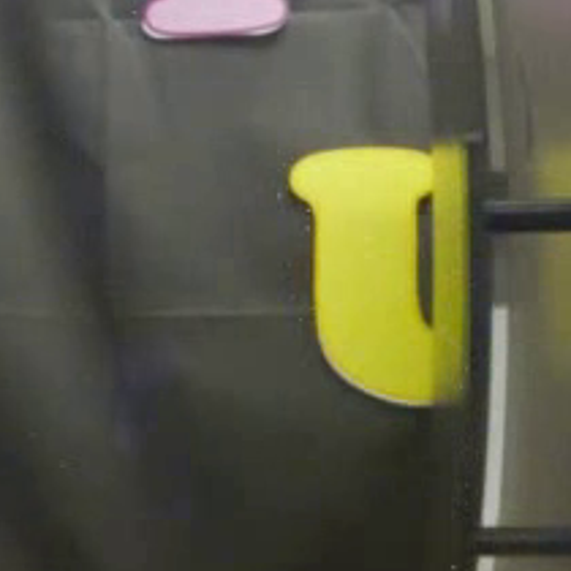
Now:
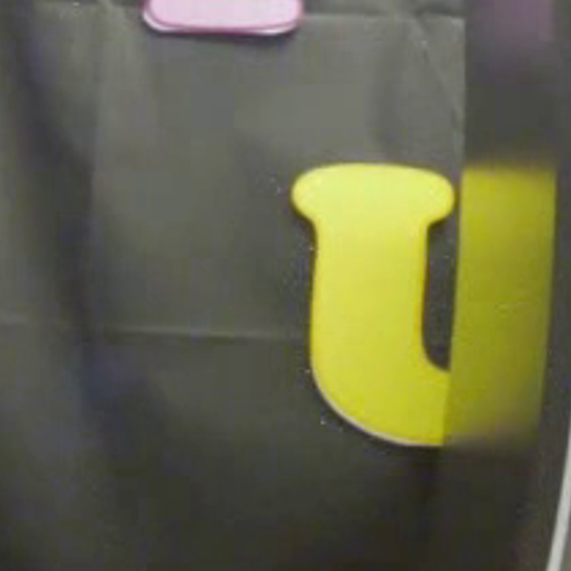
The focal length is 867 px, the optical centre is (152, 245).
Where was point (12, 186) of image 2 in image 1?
[33, 190]
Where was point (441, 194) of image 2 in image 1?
[425, 170]
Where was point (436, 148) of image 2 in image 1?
[415, 128]
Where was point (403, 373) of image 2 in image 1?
[401, 338]
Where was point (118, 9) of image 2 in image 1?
[118, 21]
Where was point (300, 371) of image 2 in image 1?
[308, 342]
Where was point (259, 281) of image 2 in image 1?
[265, 262]
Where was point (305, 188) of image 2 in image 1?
[302, 174]
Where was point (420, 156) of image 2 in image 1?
[403, 136]
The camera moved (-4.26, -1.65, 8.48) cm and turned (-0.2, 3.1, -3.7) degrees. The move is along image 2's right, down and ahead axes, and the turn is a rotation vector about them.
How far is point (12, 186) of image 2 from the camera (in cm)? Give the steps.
Same point in image 1: (33, 190)
Lens distortion: too large to triangulate
Depth by eye ~ 102.2 cm
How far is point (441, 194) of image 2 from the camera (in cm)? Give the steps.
Same point in image 1: (425, 170)
Lens distortion: too large to triangulate
Depth by eye ~ 93.0 cm
